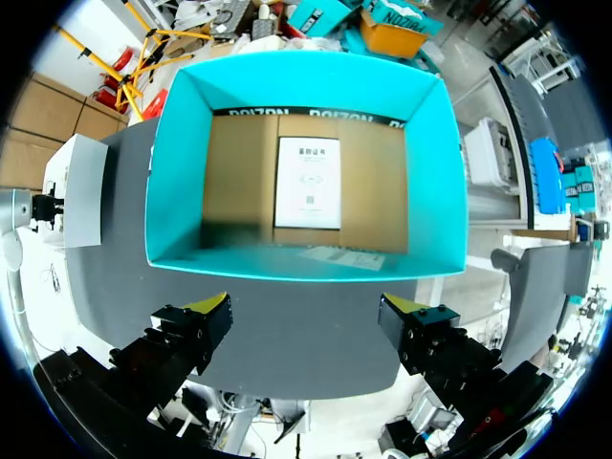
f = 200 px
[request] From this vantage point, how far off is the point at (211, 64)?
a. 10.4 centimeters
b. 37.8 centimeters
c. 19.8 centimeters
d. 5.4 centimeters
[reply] c.
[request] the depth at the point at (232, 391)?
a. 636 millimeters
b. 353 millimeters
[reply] b.
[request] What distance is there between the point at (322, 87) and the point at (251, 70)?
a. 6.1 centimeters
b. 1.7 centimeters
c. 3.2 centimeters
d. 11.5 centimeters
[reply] d.
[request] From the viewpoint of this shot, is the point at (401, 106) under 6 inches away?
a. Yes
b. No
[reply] b.
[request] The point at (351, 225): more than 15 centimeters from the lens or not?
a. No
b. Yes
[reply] b.
